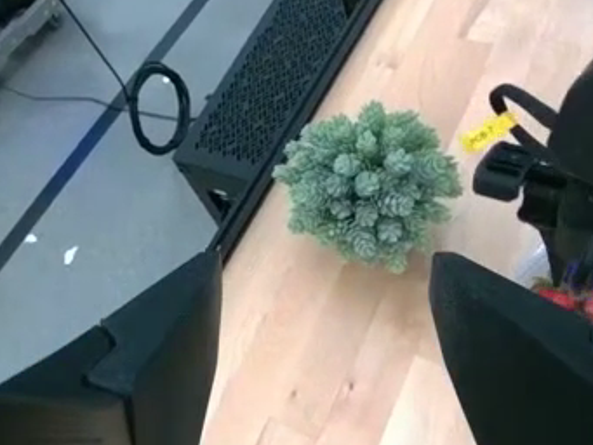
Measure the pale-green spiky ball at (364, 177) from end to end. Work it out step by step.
Physical size ≈ 14.8 cm
Endpoints: (292, 141), (446, 218)
Apparent size = sqrt((446 - 292)^2 + (218 - 141)^2) = 172 px
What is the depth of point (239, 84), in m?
1.120
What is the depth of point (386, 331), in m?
0.509
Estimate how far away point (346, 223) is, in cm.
46.5
